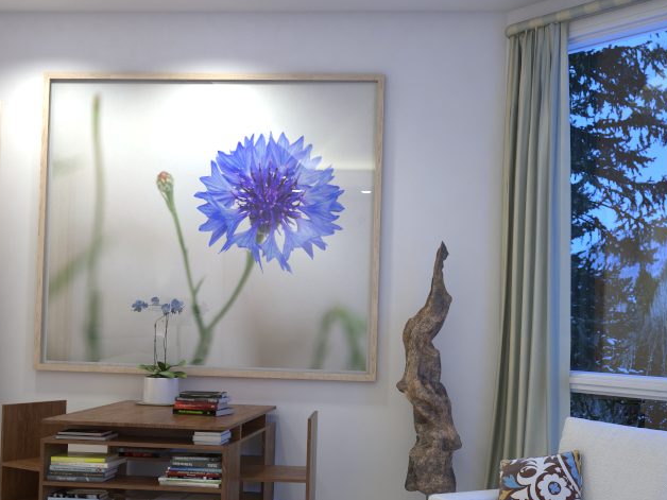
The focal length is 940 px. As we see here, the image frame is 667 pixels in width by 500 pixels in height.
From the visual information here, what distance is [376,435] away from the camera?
14.5ft

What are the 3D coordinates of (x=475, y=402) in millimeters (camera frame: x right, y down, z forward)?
(666, 719, 4360)

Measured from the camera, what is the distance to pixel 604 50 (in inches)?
162

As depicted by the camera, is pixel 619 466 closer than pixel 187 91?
Yes

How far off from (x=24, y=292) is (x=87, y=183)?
0.62 metres

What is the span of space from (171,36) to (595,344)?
2509mm

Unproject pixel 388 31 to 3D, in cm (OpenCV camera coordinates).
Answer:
(26, -104, 456)

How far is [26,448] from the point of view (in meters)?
4.24

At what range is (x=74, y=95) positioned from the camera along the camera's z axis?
4757 mm

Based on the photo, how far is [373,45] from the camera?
4564mm

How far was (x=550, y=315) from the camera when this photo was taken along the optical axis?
4041mm

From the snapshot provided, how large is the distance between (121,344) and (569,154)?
2.31 m

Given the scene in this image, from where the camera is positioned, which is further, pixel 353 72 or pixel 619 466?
pixel 353 72

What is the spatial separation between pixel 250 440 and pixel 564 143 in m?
2.02

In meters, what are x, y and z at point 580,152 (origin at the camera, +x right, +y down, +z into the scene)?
(1.10, -0.44, 4.17)

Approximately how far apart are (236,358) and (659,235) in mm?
2032

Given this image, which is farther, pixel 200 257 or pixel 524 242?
pixel 200 257

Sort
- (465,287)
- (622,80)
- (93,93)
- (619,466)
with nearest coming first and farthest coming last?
1. (619,466)
2. (622,80)
3. (465,287)
4. (93,93)

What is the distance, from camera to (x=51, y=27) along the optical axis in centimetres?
481

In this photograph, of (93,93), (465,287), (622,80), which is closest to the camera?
(622,80)

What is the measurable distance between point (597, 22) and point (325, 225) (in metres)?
1.53

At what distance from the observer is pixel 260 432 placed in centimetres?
450

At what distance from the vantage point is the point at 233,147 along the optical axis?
182 inches
